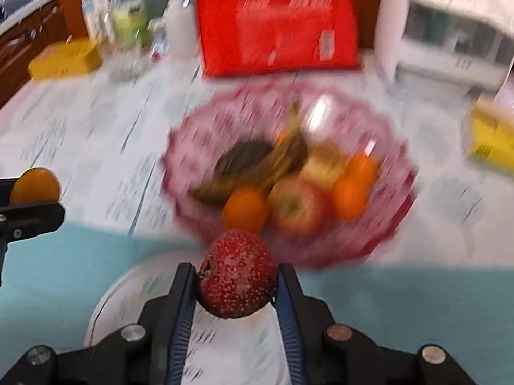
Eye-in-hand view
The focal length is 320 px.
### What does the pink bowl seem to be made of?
It seems to be made of glass or clear plastic.

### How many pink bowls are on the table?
There is one pink bowl on the table.

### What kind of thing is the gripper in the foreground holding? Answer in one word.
Fruit

### Judging by the image, how wide do you think the red speckled fruit seen at (237,281) is? [mm]
Around 28 mm.

